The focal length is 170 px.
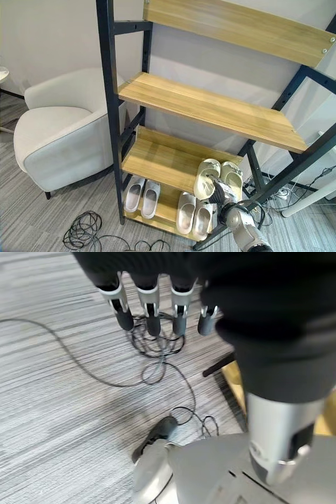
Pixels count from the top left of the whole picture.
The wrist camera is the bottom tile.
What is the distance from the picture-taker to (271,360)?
52 mm

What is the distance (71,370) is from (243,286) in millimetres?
552

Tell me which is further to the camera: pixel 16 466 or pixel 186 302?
pixel 16 466

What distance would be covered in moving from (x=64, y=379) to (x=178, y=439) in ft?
1.268

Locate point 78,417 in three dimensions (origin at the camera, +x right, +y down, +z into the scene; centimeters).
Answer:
(-25.6, 11.2, 48.7)

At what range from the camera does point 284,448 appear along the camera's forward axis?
6.7 centimetres

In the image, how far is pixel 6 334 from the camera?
1.612ft

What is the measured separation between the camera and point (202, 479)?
14.7cm

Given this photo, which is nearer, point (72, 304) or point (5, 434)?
point (5, 434)

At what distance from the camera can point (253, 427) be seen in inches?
2.88

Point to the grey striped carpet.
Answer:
[54, 402]

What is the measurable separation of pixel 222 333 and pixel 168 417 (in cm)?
50.2

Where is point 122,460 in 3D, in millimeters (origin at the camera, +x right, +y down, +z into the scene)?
(-132, 243, 487)

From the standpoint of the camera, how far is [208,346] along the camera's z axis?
0.642 meters

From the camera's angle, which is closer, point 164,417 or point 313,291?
point 313,291

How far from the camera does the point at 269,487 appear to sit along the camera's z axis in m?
0.097

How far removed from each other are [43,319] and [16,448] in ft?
1.201

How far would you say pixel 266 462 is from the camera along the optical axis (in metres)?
0.076
